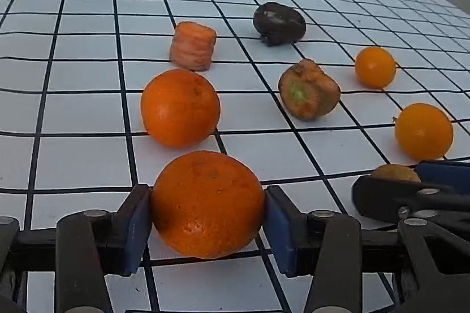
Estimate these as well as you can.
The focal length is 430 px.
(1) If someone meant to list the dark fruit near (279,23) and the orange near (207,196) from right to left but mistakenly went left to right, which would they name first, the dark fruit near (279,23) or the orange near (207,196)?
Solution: the orange
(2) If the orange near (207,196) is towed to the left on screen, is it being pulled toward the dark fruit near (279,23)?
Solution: no
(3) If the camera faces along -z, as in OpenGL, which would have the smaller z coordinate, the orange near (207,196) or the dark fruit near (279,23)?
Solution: the dark fruit
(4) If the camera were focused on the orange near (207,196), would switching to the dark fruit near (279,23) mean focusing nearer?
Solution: no
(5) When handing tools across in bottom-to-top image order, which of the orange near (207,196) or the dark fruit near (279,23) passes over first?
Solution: the orange
